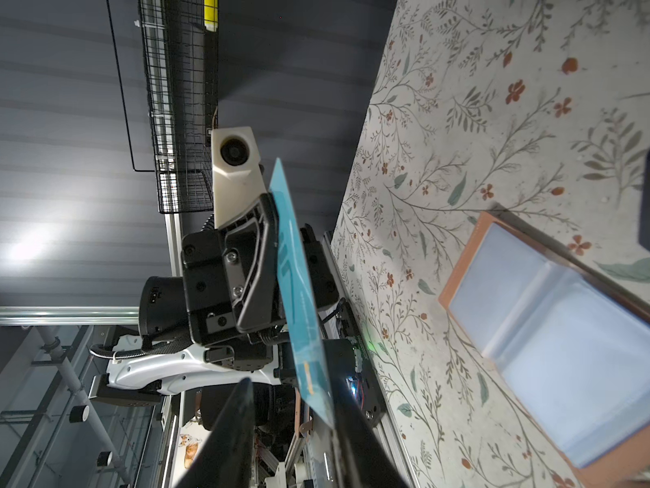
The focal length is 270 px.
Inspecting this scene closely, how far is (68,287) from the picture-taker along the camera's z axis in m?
0.619

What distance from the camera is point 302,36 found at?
0.469 metres

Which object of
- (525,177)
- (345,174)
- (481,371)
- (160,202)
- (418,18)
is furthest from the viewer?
(345,174)

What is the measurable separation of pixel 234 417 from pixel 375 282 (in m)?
0.405

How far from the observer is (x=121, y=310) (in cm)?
68.1

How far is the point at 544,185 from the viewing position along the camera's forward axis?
22.5 cm

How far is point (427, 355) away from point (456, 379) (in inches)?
1.68

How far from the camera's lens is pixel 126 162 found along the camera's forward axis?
0.490 metres

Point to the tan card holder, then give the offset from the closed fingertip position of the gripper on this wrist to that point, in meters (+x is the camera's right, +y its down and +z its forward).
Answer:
[566, 337], offset (0.168, 0.008, 0.106)

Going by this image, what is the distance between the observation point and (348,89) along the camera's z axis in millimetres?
532

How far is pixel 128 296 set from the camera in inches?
26.41

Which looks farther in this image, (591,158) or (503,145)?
(503,145)

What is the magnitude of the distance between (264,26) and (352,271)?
0.435 metres

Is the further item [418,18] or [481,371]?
[418,18]

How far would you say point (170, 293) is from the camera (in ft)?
0.751

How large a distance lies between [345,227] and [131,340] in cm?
42.7

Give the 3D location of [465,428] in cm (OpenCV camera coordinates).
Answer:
(13.3, 16.6, 28.5)

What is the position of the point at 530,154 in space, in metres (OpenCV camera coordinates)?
(0.161, -0.067, 0.236)
